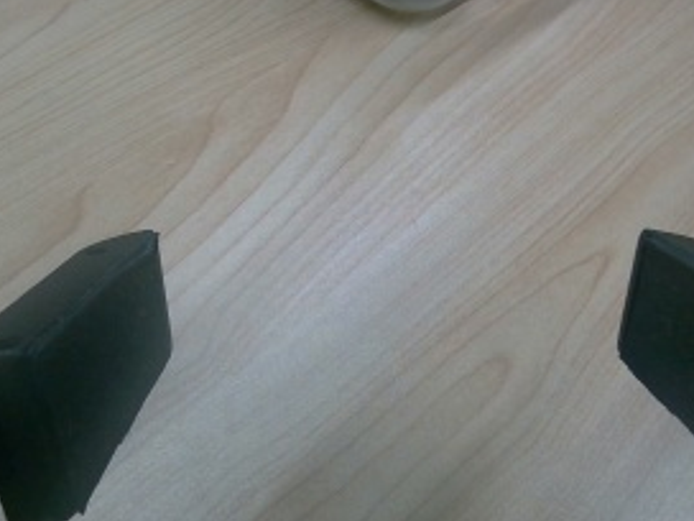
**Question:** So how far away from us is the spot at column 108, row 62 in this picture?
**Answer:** 217 millimetres

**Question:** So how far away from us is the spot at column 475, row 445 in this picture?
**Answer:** 133 millimetres

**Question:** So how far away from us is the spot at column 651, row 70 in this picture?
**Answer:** 208 millimetres

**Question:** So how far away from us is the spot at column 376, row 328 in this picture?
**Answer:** 151 millimetres

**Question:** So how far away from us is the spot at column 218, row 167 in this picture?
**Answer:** 186 millimetres

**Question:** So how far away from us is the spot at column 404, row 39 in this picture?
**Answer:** 220 millimetres

